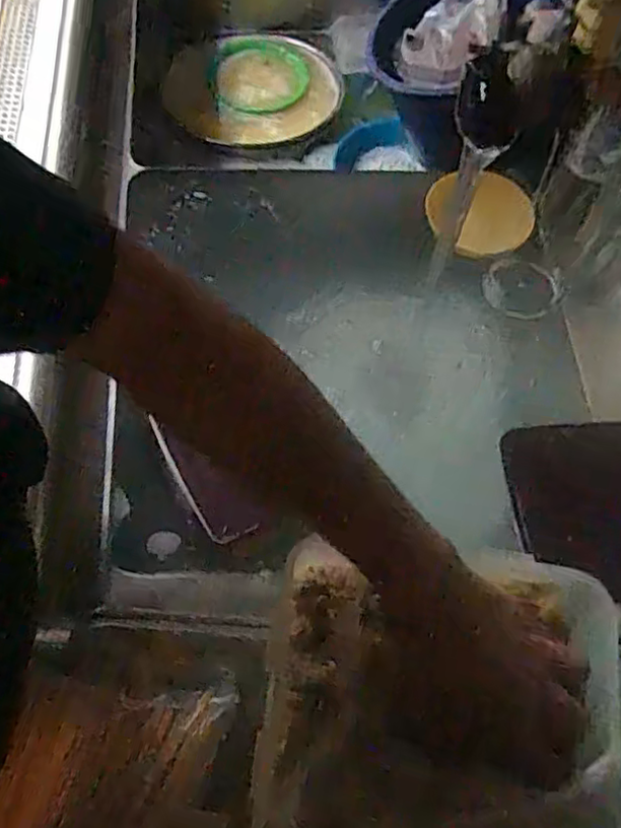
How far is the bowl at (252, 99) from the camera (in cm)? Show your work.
Endpoints: (161, 91), (343, 91)
True span ≈ 30.4 cm
Span in the image = 343 - 161 = 182 px
Focal length ≈ 650 px
Distance from the camera = focal length × true span / span in the image = 650 × 30.4 / 182 = 108.6 cm
